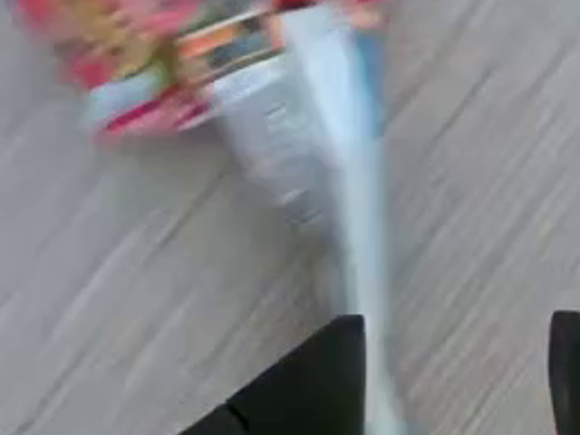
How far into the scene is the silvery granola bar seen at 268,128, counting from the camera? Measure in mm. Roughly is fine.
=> The z-distance from the camera to the silvery granola bar seen at 268,128 is 180 mm.
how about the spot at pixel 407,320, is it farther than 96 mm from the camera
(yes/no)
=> Yes.
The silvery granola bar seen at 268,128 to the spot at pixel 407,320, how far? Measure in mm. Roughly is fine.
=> Going straight from the silvery granola bar seen at 268,128 to the spot at pixel 407,320 covers 72 mm.
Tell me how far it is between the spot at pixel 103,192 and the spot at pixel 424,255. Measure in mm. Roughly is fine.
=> The direct distance between the spot at pixel 103,192 and the spot at pixel 424,255 works out to 89 mm.
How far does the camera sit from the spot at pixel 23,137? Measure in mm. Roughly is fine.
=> The depth of the spot at pixel 23,137 is 189 mm.
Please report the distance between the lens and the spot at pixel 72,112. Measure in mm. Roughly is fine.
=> Along the camera's viewing axis, the spot at pixel 72,112 is 189 mm out.
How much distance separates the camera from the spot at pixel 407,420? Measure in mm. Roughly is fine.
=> The z-distance from the camera to the spot at pixel 407,420 is 214 mm.
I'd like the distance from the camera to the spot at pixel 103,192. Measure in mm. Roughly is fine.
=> In camera coordinates, the spot at pixel 103,192 has a depth of 193 mm.
